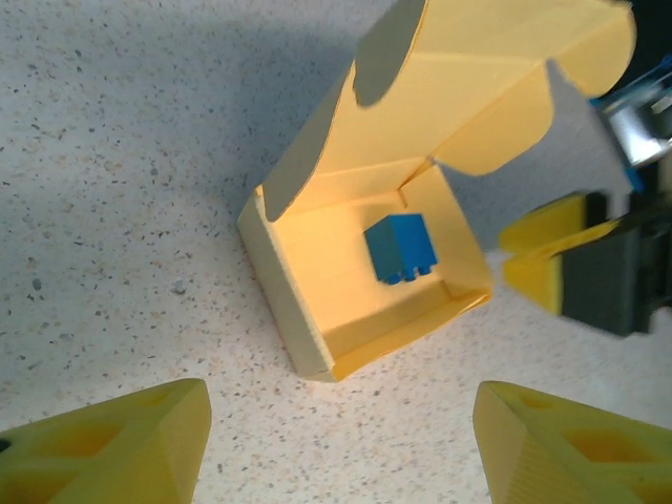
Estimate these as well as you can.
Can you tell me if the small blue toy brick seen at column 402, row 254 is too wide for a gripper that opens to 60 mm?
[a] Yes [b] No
b

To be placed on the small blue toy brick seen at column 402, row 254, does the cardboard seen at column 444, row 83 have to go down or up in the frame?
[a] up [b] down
b

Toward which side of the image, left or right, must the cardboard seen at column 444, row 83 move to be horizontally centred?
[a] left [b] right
a

